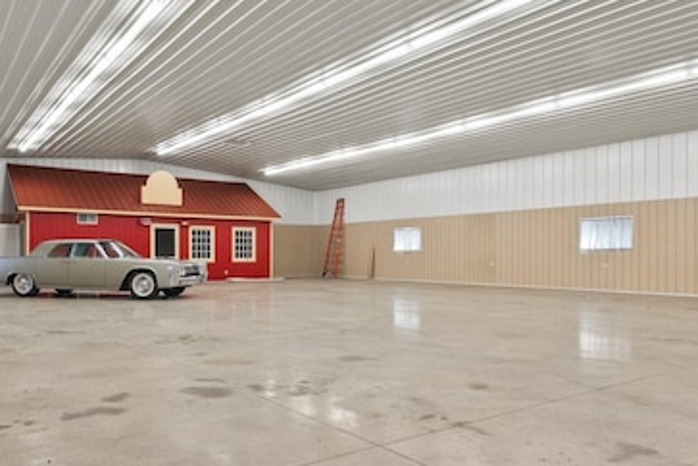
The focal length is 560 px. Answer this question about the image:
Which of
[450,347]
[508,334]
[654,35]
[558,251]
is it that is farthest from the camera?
[558,251]

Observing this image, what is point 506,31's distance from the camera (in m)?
8.99

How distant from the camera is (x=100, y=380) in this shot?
447 cm

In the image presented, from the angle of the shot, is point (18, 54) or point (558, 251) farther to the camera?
point (558, 251)

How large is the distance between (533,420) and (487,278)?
16.6 metres

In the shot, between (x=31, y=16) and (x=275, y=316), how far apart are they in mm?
5987

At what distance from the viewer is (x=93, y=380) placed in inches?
175

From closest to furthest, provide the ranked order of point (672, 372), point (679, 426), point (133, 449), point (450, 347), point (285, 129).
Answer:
point (133, 449), point (679, 426), point (672, 372), point (450, 347), point (285, 129)

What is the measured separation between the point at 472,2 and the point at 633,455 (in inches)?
250

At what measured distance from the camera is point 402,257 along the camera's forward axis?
74.6 ft

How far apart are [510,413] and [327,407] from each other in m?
1.24

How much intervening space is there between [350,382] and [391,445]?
156cm

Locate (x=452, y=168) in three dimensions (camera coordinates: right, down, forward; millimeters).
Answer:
(3529, -2281, 20969)

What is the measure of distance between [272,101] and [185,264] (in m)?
4.22

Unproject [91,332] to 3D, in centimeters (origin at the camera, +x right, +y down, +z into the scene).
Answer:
(-353, 135, 712)

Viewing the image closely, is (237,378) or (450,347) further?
(450,347)

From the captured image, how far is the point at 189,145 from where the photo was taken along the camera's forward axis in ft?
55.4

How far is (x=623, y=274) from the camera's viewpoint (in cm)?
1698

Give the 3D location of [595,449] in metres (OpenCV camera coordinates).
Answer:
(1.34, 1.22, 3.37)

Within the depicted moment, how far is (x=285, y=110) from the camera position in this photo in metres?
13.2

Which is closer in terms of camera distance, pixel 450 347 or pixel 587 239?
pixel 450 347

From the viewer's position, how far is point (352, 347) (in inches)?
258

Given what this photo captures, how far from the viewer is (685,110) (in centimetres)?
1373
